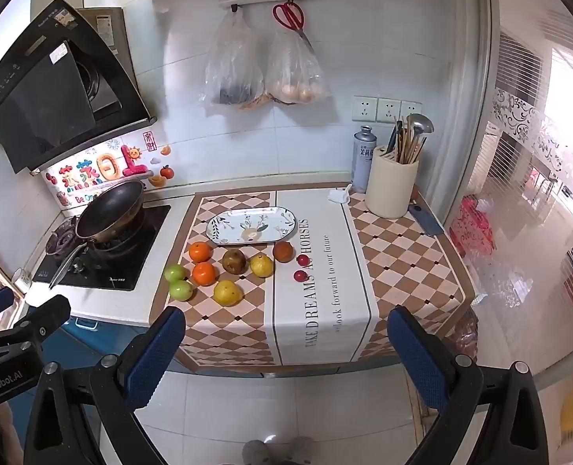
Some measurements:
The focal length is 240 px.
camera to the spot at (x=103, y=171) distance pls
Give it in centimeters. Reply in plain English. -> The spot at (x=103, y=171) is at a depth of 82.4 centimeters.
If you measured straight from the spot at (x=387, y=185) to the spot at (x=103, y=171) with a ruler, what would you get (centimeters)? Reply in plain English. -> The distance from the spot at (x=387, y=185) to the spot at (x=103, y=171) is 112.8 centimeters.
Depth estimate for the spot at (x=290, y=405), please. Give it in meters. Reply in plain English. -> The range from the camera to the spot at (x=290, y=405) is 0.976 meters.
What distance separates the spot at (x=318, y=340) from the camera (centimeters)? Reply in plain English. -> Looking through the camera, the spot at (x=318, y=340) is about 57.2 centimeters away.
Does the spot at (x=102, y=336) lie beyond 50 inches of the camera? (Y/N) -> N.
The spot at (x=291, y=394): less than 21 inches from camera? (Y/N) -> N.
